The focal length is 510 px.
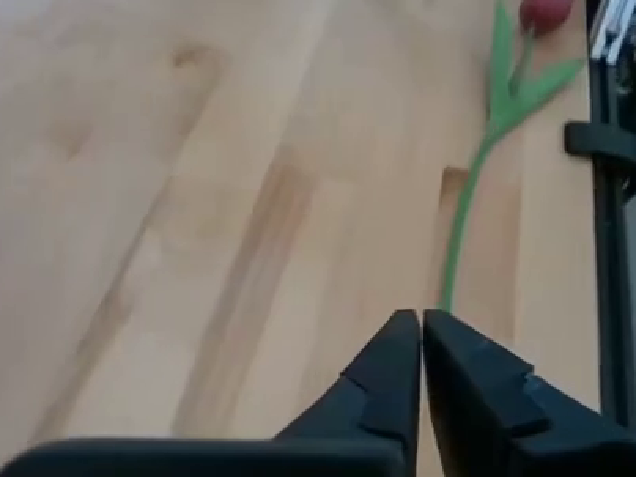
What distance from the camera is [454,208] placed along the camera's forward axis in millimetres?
287

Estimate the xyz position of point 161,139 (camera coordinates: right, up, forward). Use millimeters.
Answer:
(-86, 55, 294)

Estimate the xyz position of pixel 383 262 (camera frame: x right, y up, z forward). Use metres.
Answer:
(0.035, -0.012, 0.264)

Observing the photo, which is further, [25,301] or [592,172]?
[592,172]

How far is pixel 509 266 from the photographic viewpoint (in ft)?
0.88

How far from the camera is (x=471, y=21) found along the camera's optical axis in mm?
382

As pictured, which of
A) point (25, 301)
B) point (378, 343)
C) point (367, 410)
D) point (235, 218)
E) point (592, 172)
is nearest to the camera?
point (367, 410)

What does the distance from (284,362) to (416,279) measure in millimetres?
80

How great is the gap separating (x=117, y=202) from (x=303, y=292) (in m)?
0.11

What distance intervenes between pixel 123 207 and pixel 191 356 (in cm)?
8.9

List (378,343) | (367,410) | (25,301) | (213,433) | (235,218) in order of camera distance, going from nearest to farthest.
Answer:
(367,410) < (378,343) < (213,433) < (25,301) < (235,218)

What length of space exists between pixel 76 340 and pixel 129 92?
0.502ft

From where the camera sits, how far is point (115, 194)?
27.3 centimetres

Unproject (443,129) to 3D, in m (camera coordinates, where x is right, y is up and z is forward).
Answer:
(0.080, 0.069, 0.318)

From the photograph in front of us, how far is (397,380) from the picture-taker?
0.07 meters

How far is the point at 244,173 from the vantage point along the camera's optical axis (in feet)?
0.94

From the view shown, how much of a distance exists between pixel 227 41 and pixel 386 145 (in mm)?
128

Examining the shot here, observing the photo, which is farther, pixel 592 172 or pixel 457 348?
pixel 592 172

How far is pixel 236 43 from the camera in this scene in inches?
13.49

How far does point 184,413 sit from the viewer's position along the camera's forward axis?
218mm

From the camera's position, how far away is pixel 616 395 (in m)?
0.23

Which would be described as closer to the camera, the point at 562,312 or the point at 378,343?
the point at 378,343

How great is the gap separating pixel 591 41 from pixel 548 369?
0.911 feet
